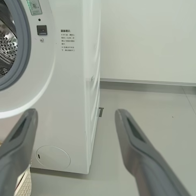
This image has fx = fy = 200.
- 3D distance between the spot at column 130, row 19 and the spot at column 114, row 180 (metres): 0.685
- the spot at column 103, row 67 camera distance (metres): 1.051
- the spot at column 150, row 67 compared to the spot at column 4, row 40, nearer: spot at column 4, row 40
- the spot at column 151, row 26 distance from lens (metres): 0.936
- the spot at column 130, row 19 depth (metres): 0.928
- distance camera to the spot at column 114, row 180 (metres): 0.619
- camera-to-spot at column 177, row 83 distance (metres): 1.068
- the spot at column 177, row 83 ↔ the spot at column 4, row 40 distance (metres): 0.849
